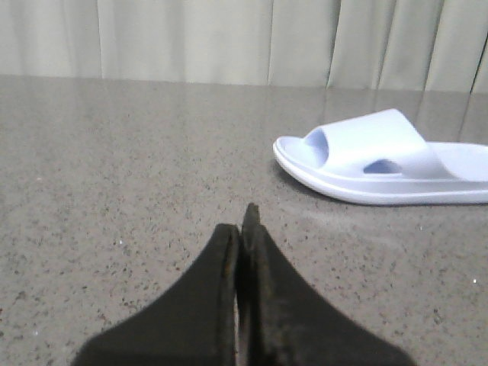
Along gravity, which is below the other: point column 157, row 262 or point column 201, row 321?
Point column 157, row 262.
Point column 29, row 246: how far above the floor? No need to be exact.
0 cm.
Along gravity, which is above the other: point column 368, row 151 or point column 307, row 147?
Point column 368, row 151.
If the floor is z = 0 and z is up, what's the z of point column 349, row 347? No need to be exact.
11 cm.
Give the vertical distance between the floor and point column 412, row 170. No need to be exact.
3 cm.
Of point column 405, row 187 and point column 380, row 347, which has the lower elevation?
Point column 405, row 187.
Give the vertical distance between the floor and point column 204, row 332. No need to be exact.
11 cm.
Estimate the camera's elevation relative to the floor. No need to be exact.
16 cm.
